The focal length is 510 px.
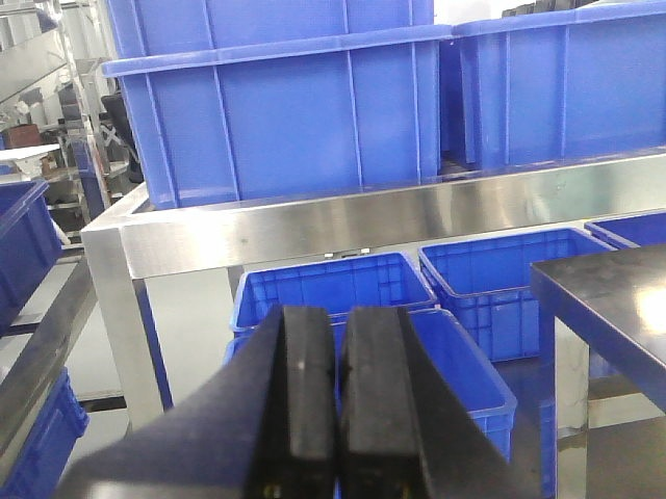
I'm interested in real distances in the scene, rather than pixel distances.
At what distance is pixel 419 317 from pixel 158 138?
0.64m

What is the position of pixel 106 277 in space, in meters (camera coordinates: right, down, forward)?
(-0.218, 0.052, 0.519)

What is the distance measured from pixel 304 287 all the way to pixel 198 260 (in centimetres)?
79.2

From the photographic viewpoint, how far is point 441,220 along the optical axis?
532mm

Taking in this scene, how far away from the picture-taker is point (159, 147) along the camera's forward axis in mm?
541

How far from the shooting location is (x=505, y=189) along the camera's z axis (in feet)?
1.73

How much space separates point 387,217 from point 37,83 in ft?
2.75

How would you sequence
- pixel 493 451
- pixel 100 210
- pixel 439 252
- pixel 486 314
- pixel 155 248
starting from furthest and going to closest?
pixel 439 252
pixel 100 210
pixel 486 314
pixel 155 248
pixel 493 451

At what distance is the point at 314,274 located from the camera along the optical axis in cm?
129.9

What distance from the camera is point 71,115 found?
3.826 feet

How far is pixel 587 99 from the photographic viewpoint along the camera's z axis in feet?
1.91

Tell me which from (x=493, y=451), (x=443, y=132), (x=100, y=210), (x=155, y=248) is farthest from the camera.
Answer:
(x=100, y=210)

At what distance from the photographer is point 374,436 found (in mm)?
76

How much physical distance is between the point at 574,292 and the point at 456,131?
237mm

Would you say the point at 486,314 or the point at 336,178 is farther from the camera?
the point at 486,314

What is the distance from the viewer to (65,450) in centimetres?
106.3

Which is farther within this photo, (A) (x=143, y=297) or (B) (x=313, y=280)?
(B) (x=313, y=280)

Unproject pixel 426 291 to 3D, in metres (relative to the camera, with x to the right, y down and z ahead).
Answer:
(0.221, 0.142, 1.106)

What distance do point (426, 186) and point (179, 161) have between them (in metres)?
0.26

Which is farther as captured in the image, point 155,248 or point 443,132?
point 443,132

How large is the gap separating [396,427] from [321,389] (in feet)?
0.07

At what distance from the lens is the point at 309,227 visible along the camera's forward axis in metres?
0.52

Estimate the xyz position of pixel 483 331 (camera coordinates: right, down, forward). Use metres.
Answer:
(0.332, 0.219, 1.071)
